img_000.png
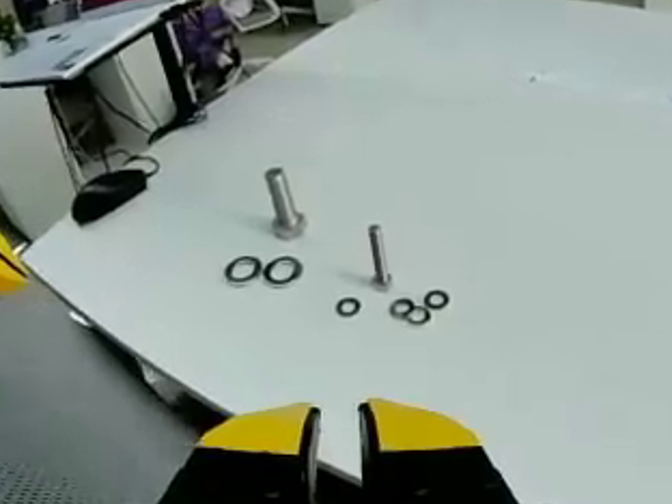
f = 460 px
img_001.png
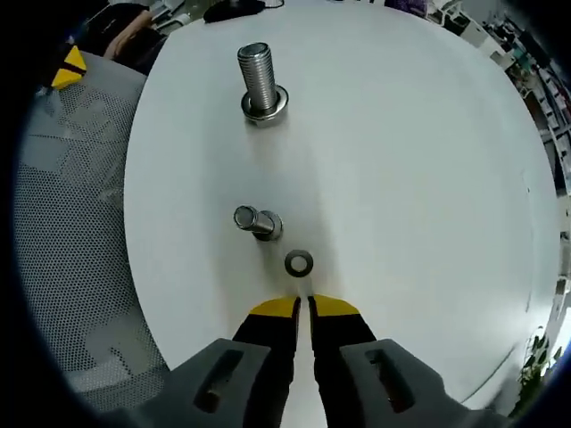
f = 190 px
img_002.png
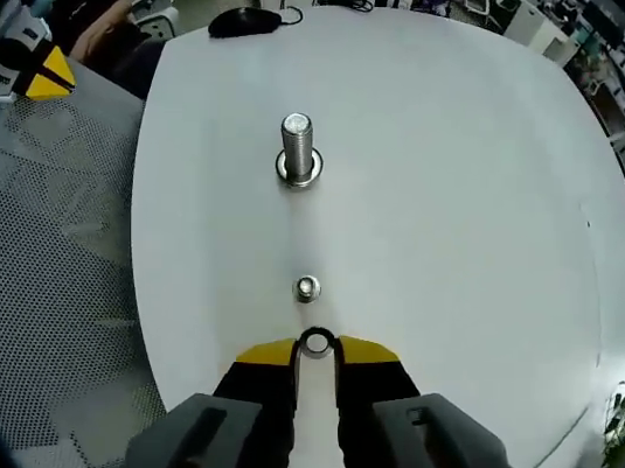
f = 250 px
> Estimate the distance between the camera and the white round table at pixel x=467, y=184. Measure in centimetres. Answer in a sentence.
From where the picture was taken, the white round table at pixel x=467, y=184 is about 20.4 cm away.
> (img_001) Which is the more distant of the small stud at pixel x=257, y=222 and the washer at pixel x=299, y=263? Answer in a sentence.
Measured from the camera, the farther of the small stud at pixel x=257, y=222 and the washer at pixel x=299, y=263 is the washer.
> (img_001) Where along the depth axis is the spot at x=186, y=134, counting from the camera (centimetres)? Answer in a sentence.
Along the camera's viewing axis, the spot at x=186, y=134 is 13.6 cm out.
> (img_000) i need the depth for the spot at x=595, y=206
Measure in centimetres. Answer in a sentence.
Seen from the camera, the spot at x=595, y=206 lies at a depth of 38.8 cm.
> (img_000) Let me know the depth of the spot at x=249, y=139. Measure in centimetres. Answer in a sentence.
The distance between the lens and the spot at x=249, y=139 is 58.5 cm.
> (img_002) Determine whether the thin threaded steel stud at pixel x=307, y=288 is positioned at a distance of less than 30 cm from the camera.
Yes
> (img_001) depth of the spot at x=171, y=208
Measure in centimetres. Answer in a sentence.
The image puts the spot at x=171, y=208 at a depth of 12.8 cm.
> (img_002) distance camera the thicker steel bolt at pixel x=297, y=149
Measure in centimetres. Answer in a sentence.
The thicker steel bolt at pixel x=297, y=149 lies at roughly 15.1 cm from the camera.
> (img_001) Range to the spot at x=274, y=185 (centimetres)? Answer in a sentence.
From where the picture was taken, the spot at x=274, y=185 is about 13.0 cm away.
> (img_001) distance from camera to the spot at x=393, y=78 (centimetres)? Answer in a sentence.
Seen from the camera, the spot at x=393, y=78 lies at a depth of 14.6 cm.
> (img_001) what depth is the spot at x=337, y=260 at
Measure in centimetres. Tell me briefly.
The scene depth at the spot at x=337, y=260 is 12.4 cm.
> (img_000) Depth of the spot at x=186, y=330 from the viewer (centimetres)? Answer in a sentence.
Along the camera's viewing axis, the spot at x=186, y=330 is 36.2 cm out.
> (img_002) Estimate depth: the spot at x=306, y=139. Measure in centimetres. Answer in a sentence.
Seen from the camera, the spot at x=306, y=139 lies at a depth of 14.4 cm.
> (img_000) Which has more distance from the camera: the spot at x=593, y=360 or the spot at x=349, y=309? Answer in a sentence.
Between the spot at x=593, y=360 and the spot at x=349, y=309, the one that lies farther from the camera is the spot at x=349, y=309.
